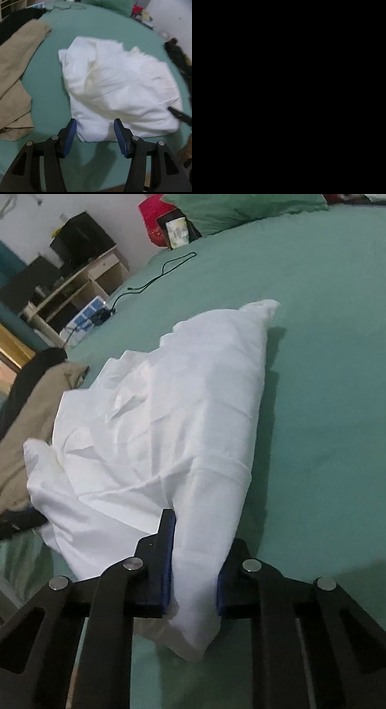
### Taking 70 mm as the threshold, is the green bed sheet at (49, 82) beyond it from the camera? (Y/N)
Y

### Of the point at (132, 34) and the point at (135, 129), which lies nearer to the camera?
point at (135, 129)

### Let me know the depth of the point at (22, 116). Report lengths in millimetres. Just the number.
97

### The point at (54, 64) is how far from the camera, in millimetres? Just the number.
164

### Need depth of the point at (43, 43) from the camera. Report lengths in millimetres. Just the number.
183

